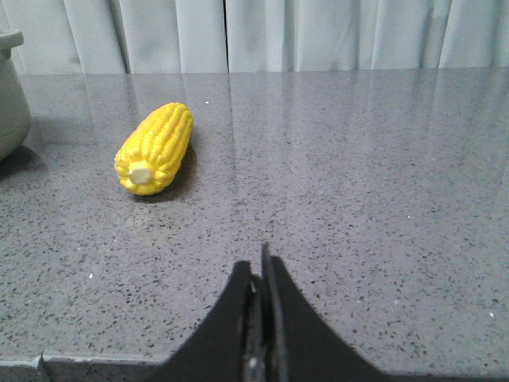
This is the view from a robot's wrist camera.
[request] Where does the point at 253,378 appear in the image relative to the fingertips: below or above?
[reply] In the image, the point at 253,378 is below the fingertips.
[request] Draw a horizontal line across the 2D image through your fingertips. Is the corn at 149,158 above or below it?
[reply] In the 2D image, the corn at 149,158 is above the fingertips.
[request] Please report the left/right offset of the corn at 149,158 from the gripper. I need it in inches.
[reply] About 3.3 inches to the left.
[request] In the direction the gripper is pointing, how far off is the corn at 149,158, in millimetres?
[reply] Looks like 190 millimetres.
